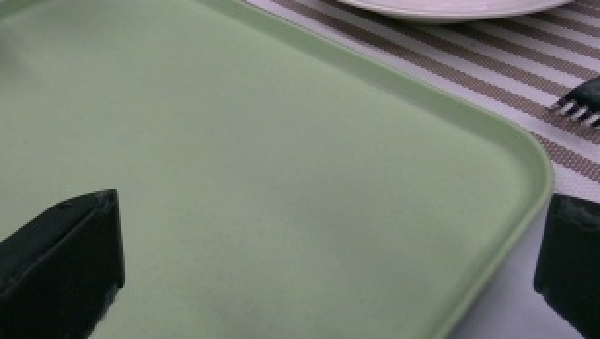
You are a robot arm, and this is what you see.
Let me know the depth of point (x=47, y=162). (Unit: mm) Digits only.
213
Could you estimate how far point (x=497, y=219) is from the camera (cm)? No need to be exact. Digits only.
17
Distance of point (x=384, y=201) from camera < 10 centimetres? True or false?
false
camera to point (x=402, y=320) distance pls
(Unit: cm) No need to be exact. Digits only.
15
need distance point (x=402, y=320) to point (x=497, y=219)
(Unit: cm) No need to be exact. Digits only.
6
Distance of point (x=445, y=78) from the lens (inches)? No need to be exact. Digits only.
9
